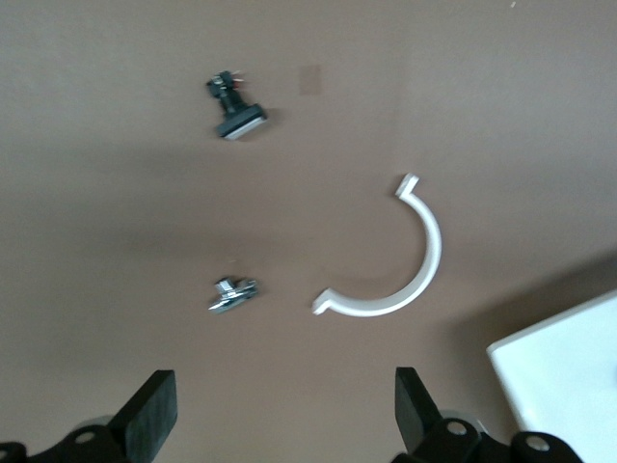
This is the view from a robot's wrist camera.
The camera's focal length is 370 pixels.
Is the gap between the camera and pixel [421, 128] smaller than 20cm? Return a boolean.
false
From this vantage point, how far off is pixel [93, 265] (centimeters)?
About 45.4cm from the camera.
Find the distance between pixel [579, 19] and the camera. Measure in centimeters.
Close to 37.2cm.
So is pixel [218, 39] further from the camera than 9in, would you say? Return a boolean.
true
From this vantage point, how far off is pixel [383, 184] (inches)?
I'd estimate 16.6in.
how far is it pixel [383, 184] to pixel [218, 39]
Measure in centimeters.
Straight line: 23.1cm.
